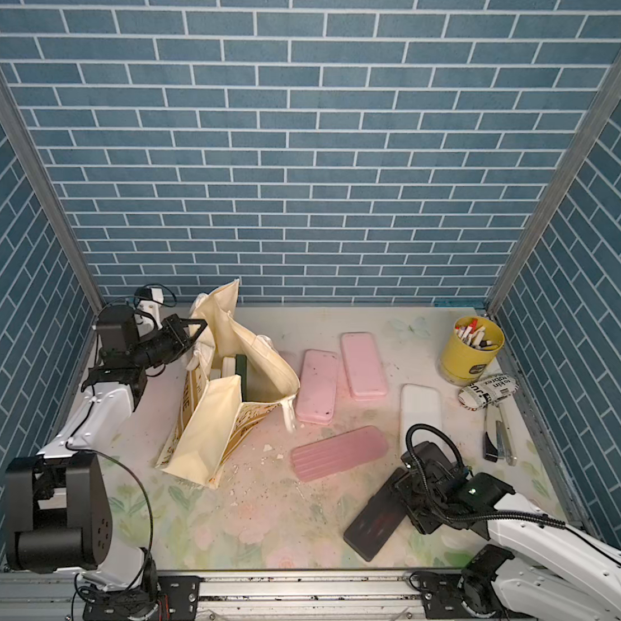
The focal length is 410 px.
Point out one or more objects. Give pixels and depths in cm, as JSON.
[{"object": "rounded pink pouch", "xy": [340, 451], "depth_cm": 95.0}, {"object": "yellow pen cup", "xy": [473, 342], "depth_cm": 101.5}]
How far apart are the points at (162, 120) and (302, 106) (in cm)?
29.2
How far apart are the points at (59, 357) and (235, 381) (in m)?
0.586
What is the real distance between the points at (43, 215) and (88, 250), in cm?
14.7
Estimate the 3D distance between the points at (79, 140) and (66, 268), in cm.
34.7
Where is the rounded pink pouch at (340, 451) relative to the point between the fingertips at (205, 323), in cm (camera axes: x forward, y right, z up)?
10.1, 29.2, -29.1
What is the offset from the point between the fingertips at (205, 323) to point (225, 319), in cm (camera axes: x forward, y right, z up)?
-1.0, 4.2, 0.8
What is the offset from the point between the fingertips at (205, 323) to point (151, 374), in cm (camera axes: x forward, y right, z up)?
-8.1, -8.5, -9.8
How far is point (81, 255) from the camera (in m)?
1.116
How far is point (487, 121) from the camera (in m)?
0.868
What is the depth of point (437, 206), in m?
1.016
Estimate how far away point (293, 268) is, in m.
1.161
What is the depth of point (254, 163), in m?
0.932
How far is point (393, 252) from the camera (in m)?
1.125
